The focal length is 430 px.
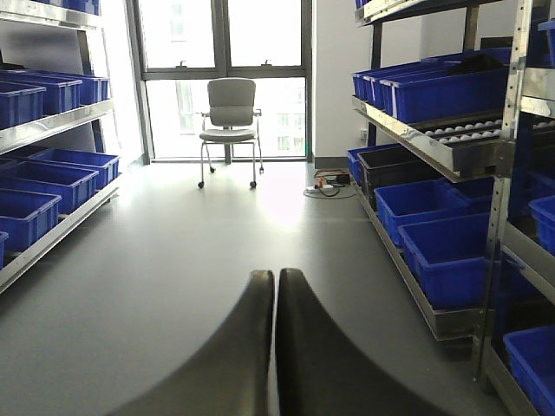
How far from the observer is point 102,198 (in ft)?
9.238

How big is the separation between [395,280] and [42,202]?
180.8 centimetres

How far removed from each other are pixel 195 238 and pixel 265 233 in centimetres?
42.4

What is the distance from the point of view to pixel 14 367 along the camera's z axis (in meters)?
1.529

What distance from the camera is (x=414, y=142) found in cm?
155.8

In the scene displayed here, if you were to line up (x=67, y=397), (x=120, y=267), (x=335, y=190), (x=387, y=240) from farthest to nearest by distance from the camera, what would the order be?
(x=335, y=190) > (x=120, y=267) > (x=387, y=240) > (x=67, y=397)

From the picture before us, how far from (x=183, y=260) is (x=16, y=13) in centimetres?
143.7

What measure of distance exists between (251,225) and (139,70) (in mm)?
2344

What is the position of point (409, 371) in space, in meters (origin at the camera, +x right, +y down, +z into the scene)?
(0.447, 0.597, 1.454)

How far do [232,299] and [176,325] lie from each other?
0.918ft

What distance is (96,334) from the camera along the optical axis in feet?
5.571

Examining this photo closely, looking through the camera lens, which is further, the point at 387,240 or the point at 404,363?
the point at 387,240

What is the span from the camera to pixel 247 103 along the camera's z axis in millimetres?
3921

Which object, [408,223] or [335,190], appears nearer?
[408,223]

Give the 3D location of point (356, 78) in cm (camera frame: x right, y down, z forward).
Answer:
(52.2, -76.1, 280.5)

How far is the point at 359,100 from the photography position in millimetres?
2724

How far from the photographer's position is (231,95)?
12.764ft

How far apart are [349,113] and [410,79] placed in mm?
2119

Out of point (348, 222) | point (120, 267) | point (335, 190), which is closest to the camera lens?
point (120, 267)

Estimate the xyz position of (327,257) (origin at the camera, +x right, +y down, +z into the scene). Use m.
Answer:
(0.268, 0.338, 2.280)

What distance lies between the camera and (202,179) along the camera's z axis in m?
3.754

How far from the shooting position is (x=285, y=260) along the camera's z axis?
7.438ft

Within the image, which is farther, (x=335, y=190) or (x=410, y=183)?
(x=335, y=190)
